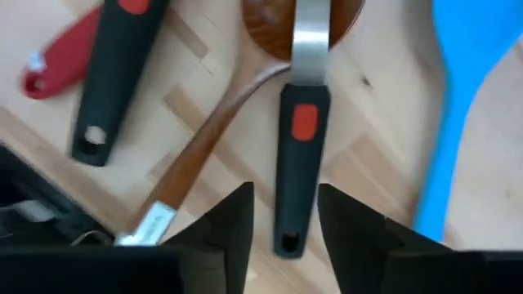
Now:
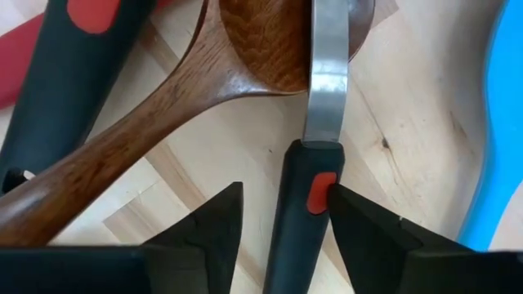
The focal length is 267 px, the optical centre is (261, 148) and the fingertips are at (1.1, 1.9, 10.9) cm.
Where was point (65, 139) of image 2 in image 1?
[120, 100]
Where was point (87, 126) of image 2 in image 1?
[133, 90]
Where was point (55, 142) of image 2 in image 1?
[113, 103]
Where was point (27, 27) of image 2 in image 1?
[87, 19]
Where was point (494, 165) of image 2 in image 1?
[452, 84]
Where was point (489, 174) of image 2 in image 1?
[450, 92]
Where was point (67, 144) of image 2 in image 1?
[122, 104]
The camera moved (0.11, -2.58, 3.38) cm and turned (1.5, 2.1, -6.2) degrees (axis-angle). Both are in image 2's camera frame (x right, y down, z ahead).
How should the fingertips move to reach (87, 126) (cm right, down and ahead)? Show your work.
In image 1: (133, 90)
Lens distortion: small
With the camera's turn undone = (133, 90) rotated by (-1.5, -2.1, 6.2) degrees = (128, 82)
Disparity in y = 82 - 126 = -44 px
Pixels from centre = 82 - 148 = -66 px
Depth = (focal length * move down - pixels from centre * move ahead) / disparity = (267 * (-2.58) - (-66) * 3.38) / (-44) = (-688.86 - (-223.08)) / (-44) = -465.78 / (-44) = 10.6 cm
Right of the camera = (x - centre x) * depth / focal length = (87 - 261) * 10.6 / 267 = -6.9 cm
Down from the camera = (y - centre y) * depth / focal length = (126 - 148) * 10.6 / 267 = -0.9 cm
Offset = (right, down, depth) - fingertips = (-6.9, -0.9, 10.6) - (1.1, 1.9, 10.9) = (-8.0, -2.8, -0.3) cm
Between the fingers? no
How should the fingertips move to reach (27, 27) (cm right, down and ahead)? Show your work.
In image 1: (87, 19)
Lens distortion: small
With the camera's turn undone = (87, 19) rotated by (-1.5, -2.1, 6.2) degrees = (90, 6)
Disparity in x = 90 - 27 = 63 px
Pixels from centre = 90 - 261 = -171 px
Depth = (focal length * move right - pixels from centre * move ahead) / disparity = (267 * 0.11 - (-171) * 3.38) / 63 = (29.37 - (-577.98)) / 63 = 607.35 / 63 = 9.6 cm
Right of the camera = (x - centre x) * depth / focal length = (27 - 261) * 9.6 / 267 = -8.4 cm
Down from the camera = (y - centre y) * depth / focal length = (27 - 148) * 9.6 / 267 = -4.4 cm
Offset = (right, down, depth) - fingertips = (-8.4, -4.4, 9.6) - (1.1, 1.9, 10.9) = (-9.5, -6.3, -1.3) cm
Between the fingers? no
